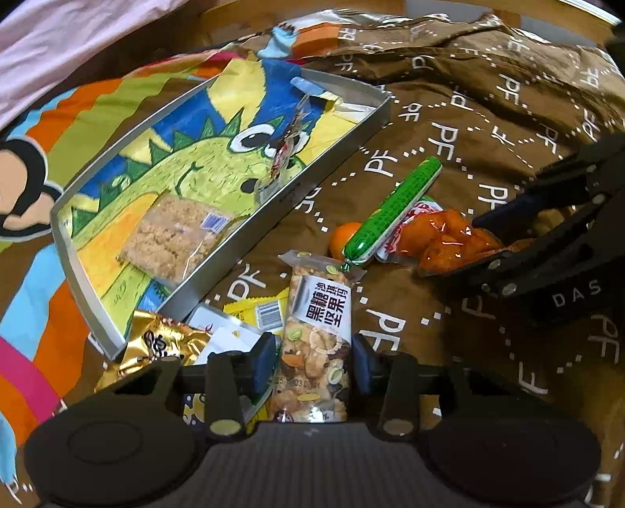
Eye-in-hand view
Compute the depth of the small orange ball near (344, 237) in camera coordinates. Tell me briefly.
19.8 centimetres.
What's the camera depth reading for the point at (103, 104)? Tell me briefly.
Somewhere near 32.2 centimetres.
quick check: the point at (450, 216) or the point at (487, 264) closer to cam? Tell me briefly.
The nearer one is the point at (487, 264).
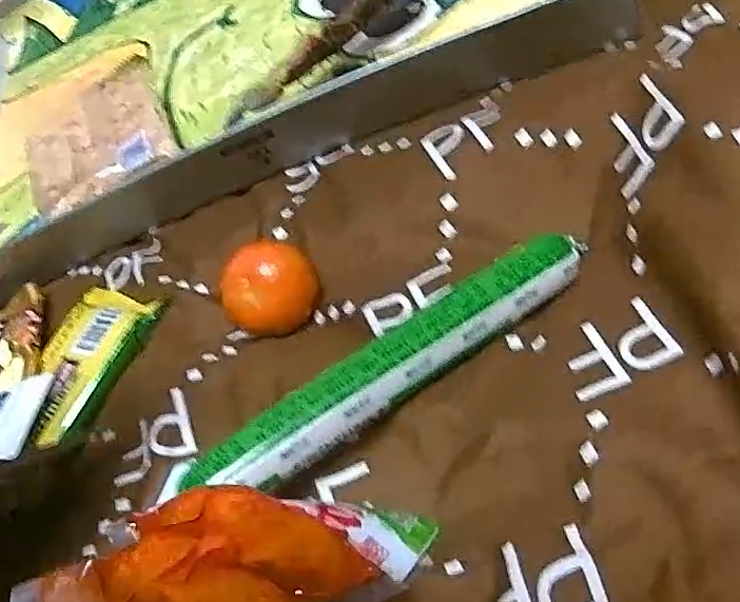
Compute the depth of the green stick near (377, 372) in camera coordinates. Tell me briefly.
21.3 centimetres.
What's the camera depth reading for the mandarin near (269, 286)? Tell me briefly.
Somewhere near 26.8 centimetres.
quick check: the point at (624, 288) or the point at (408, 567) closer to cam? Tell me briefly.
The nearer one is the point at (408, 567).
